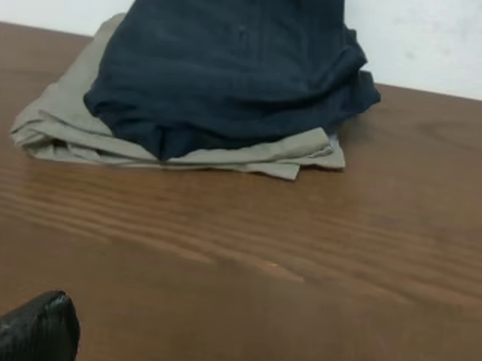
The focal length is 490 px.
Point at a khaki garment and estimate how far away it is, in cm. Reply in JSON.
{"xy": [58, 133], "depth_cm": 39.3}
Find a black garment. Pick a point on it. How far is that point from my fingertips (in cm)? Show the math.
Where the fingertips would meet: at (301, 316), depth ≈ 9.5 cm
Black garment: at (235, 58), depth ≈ 43.9 cm
Forward = object depth - fingertip depth = 43.9 - 9.5 = 34.4 cm
Right of the fingertips ≈ -6.4 cm
Down from the fingertips ≈ -11.2 cm
Distance = √(forward² + right² + down²) = √(34.4² + (-6.4)² + (-11.2)²) = 36.7 cm
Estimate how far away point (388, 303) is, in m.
0.318
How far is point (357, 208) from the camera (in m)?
0.399
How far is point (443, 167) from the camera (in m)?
0.466
